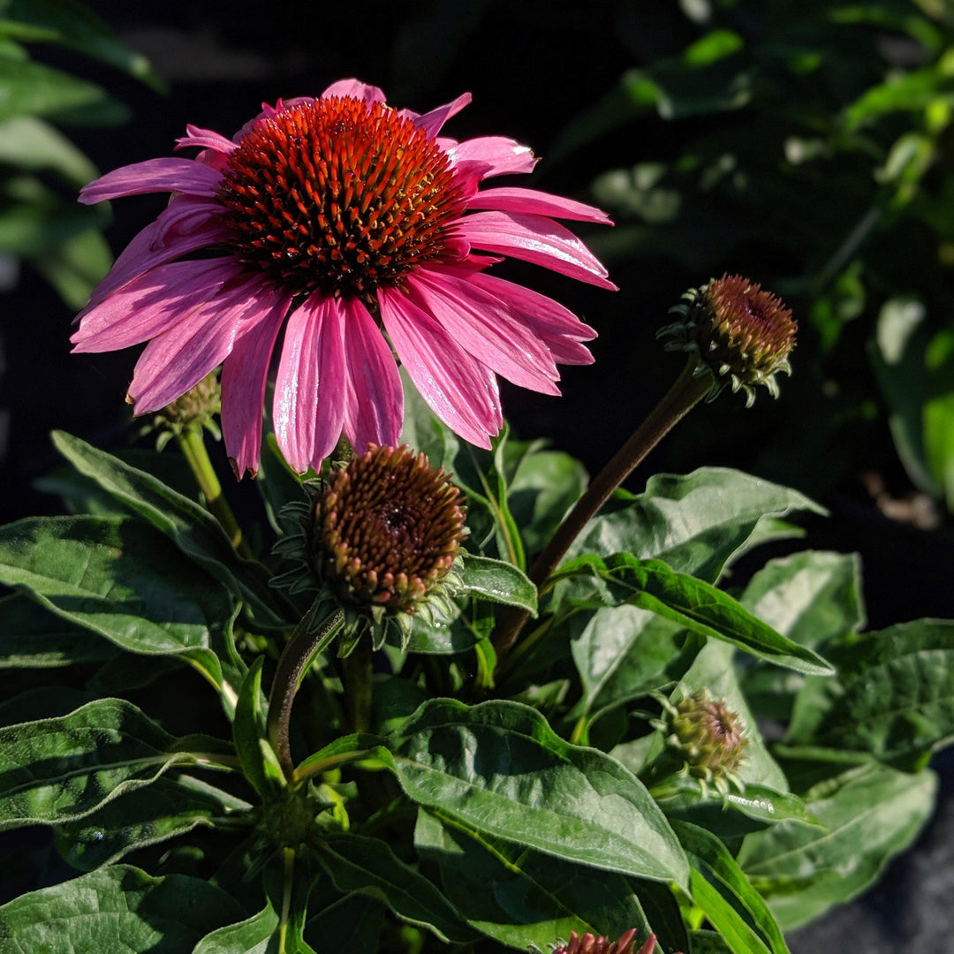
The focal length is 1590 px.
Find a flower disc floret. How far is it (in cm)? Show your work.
Location: (340, 198)
Edge pixels: (217, 193), (464, 200)
Apparent size = sqrt((464 - 217)**2 + (200 - 193)**2) = 247 px
Actual size ~ 4.1 cm
Distance from the camera = focal length * actual size / apparent size = 1590 * 4.1 / 247 = 26.4 cm
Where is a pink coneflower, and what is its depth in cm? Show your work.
Location: (338, 274)
Edge pixels: (102, 282), (602, 270)
Apparent size = sqrt((602 - 102)**2 + (282 - 270)**2) = 500 px
Actual size ~ 8.1 cm
Distance from the camera = focal length * actual size / apparent size = 1590 * 8.1 / 500 = 25.8 cm
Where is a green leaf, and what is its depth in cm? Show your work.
Location: (533, 788)
Edge pixels: (402, 728), (685, 862)
Apparent size = sqrt((685 - 402)**2 + (862 - 728)**2) = 313 px
Actual size ~ 4.9 cm
Distance from the camera = focal length * actual size / apparent size = 1590 * 4.9 / 313 = 24.9 cm
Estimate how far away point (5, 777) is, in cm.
25.2
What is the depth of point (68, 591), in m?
0.270
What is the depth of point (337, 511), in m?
0.231
